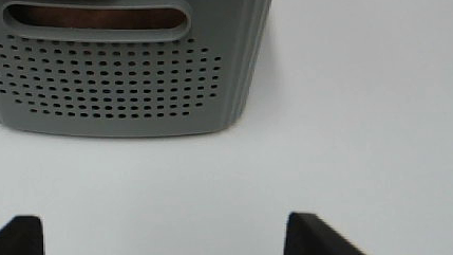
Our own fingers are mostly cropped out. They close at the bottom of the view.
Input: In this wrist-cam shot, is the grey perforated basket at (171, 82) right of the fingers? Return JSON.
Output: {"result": true}
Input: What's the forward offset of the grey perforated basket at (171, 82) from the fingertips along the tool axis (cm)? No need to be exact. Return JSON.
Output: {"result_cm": 27}
